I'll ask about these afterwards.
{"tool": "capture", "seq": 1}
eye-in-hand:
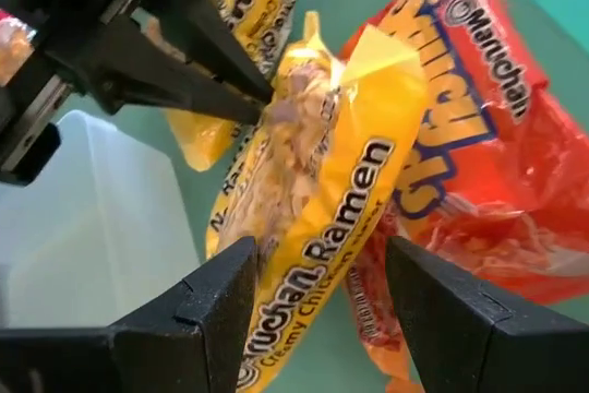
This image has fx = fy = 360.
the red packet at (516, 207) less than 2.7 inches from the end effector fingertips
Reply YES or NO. YES.
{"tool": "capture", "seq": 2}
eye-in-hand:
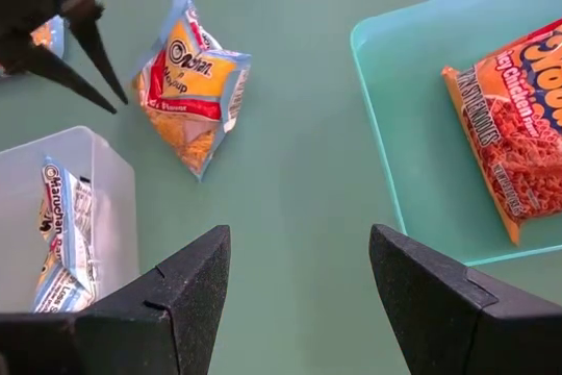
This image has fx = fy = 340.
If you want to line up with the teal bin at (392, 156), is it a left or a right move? Right.
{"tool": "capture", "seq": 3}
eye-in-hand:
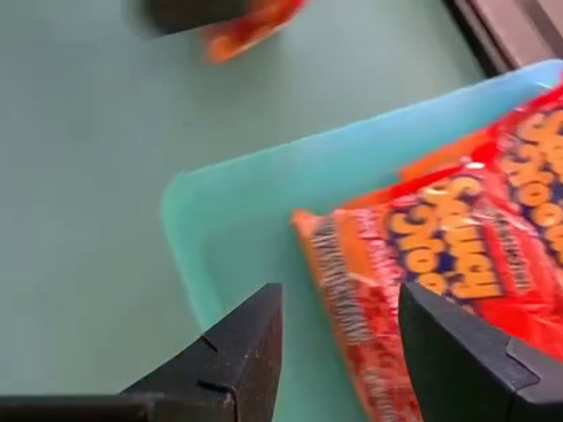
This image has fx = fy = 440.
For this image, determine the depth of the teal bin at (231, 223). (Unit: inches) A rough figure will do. About 11 inches.
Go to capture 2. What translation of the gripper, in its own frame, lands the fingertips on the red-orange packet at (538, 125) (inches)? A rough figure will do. Right by 6 inches, up by 1 inch and forward by 5 inches.
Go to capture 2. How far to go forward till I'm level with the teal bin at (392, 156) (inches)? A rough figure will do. About 7 inches.
